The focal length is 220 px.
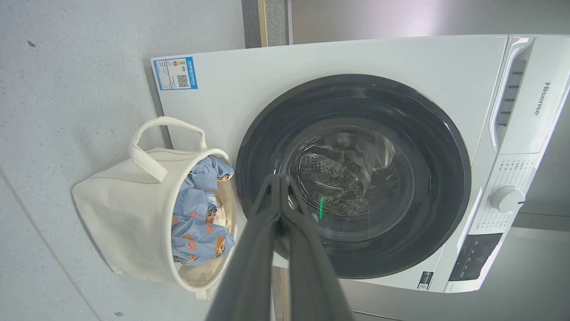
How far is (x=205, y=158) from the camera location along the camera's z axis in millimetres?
380

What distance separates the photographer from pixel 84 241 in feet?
1.347

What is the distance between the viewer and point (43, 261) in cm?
37.0

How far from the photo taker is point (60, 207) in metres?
0.364

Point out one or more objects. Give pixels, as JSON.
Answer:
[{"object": "door", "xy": [433, 147]}, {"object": "control dial", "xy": [507, 198]}]

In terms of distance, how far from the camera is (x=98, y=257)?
437mm

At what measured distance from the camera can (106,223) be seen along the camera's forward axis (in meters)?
0.349

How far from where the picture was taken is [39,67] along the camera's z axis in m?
0.331

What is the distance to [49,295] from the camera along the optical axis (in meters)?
0.380
